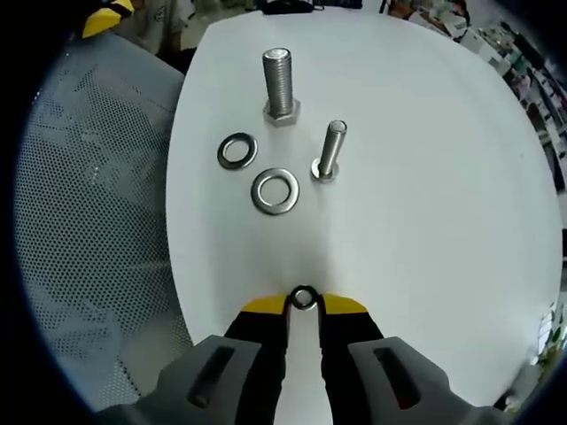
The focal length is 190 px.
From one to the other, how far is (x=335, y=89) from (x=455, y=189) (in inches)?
6.54

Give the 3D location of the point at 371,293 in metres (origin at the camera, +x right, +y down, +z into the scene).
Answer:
(0.059, 0.062, 0.127)

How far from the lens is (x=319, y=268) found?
0.132 metres

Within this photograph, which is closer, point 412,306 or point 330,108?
point 412,306

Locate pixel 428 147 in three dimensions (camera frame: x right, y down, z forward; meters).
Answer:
(0.139, -0.069, 0.151)

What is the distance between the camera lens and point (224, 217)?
0.140 m

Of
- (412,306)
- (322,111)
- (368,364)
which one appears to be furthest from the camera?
(322,111)

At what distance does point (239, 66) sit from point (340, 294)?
27.4 centimetres

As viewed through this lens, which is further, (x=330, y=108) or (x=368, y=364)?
(x=330, y=108)

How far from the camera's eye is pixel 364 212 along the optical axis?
5.47 inches

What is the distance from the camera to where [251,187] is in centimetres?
14.2

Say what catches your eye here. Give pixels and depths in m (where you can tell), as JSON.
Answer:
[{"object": "white table", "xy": [426, 204], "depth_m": 0.140}, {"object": "small washer", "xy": [304, 297], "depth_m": 0.127}, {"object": "thinner threaded stud", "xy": [330, 150], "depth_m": 0.101}, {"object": "thick stud", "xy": [277, 84], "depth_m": 0.111}, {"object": "mesh chair", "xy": [89, 221]}]

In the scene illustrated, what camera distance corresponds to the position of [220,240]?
136mm

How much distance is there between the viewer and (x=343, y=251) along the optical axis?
0.134 metres

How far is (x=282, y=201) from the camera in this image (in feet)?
0.462

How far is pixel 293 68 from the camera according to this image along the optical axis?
173mm

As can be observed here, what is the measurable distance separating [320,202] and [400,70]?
241mm
